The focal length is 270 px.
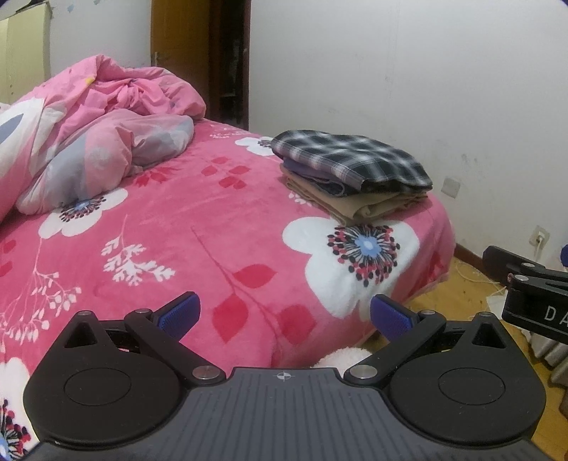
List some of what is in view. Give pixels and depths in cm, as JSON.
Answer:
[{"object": "crumpled pink quilt", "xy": [107, 124], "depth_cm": 49.4}, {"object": "bed", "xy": [220, 227], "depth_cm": 42.3}]

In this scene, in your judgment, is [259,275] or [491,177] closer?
[259,275]

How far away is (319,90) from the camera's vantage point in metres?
1.362

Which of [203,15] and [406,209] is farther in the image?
[203,15]

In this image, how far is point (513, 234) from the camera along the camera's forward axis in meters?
0.897

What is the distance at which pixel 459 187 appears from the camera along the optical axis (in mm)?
1040

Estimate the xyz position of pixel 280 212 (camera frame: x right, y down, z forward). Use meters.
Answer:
(-0.011, -0.044, 0.468)

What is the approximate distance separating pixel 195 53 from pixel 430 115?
194.0 centimetres

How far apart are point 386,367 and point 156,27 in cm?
227.0

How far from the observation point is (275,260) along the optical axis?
1.189ft

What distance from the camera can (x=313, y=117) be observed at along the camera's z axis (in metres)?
1.482

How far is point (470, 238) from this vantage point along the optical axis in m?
1.090

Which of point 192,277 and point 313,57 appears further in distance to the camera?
point 313,57

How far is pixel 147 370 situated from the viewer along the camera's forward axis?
5.8 cm

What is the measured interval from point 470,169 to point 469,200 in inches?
5.90

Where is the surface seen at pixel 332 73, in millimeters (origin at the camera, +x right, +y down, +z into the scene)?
(251, -907, 1254)

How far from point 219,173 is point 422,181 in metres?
0.442

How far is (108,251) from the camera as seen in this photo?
0.360 meters
